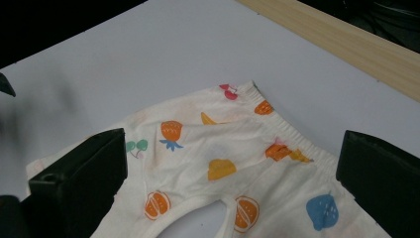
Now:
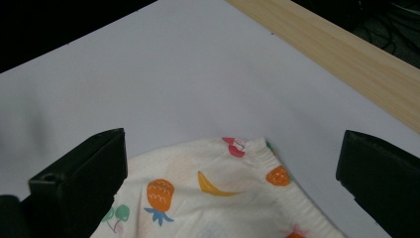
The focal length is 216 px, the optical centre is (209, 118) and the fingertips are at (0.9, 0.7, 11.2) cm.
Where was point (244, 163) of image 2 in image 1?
[237, 103]
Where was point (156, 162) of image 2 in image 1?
[166, 109]
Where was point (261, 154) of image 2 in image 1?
[249, 93]
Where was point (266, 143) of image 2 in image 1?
[253, 84]
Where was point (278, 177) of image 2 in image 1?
[264, 108]
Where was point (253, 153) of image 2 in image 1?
[243, 93]
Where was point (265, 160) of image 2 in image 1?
[253, 97]
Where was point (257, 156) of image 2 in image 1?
[247, 95]
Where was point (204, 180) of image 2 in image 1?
[206, 118]
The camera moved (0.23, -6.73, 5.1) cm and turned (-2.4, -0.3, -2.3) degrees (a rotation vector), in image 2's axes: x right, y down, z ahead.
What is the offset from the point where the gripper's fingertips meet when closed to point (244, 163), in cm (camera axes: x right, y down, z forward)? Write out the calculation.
Match in image 1: (237, 103)
Lens distortion: small
With the camera's turn undone = (237, 103) rotated by (2.4, 0.3, 2.3) degrees = (239, 95)
Parallax in y = 95 − 163 = -68 px
Pixels from centre = 95 − 118 = -23 px
Depth = (focal length × move down − pixels from centre × move ahead) ÷ parallax = (216 × (-6.73) − (-23) × 5.1) ÷ (-68) = (-1453.68 − (-117.3)) ÷ (-68) = -1336.38 ÷ (-68) = 19.7 cm
Right of the camera = (x − centre x) × depth ÷ focal length = (244 − 209) × 19.7 ÷ 216 = 3.2 cm
Down from the camera = (y − centre y) × depth ÷ focal length = (163 − 118) × 19.7 ÷ 216 = 4.1 cm
Offset = (right, down, depth) − fingertips = (3.2, 4.1, 19.7) − (0.9, 0.7, 11.2) = (2.3, 3.4, 8.5) cm
Between the fingers? no
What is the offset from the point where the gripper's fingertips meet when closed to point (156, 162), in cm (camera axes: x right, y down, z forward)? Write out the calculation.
Match in image 1: (166, 109)
Lens distortion: small
With the camera's turn undone = (166, 109) rotated by (2.4, 0.3, 2.3) degrees = (168, 98)
Parallax in y = 98 − 162 = -64 px
Pixels from centre = 98 − 118 = -20 px
Depth = (focal length × move down − pixels from centre × move ahead) ÷ parallax = (216 × (-6.73) − (-20) × 5.1) ÷ (-64) = (-1453.68 − (-102)) ÷ (-64) = -1351.68 ÷ (-64) = 21.1 cm
Right of the camera ≈ -5.3 cm
Down from the camera ≈ 4.2 cm
Offset = (right, down, depth) − fingertips = (-5.3, 4.2, 21.1) − (0.9, 0.7, 11.2) = (-6.2, 3.5, 9.9) cm
Between the fingers? no
